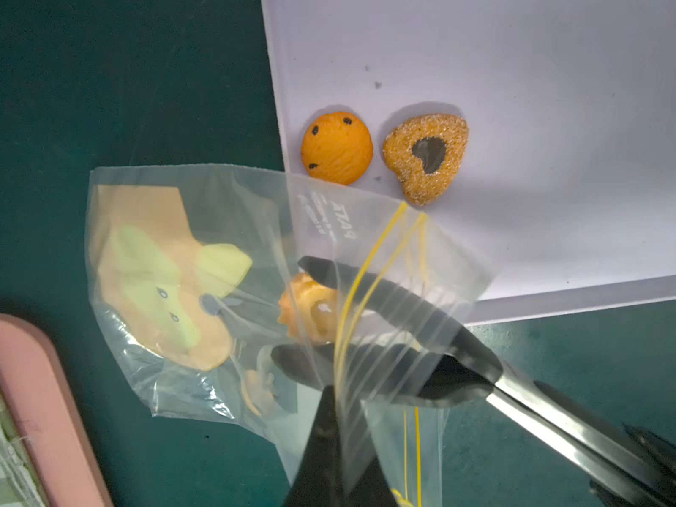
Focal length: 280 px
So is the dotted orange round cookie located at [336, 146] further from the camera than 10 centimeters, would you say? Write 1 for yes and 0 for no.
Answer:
1
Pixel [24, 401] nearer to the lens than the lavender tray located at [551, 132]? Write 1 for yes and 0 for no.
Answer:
0
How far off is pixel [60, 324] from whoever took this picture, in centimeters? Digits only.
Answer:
19.8
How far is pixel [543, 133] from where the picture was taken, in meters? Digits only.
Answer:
0.178
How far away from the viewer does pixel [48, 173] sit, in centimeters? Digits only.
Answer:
17.0
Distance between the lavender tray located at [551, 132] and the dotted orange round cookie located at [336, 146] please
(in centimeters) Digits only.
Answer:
13.7
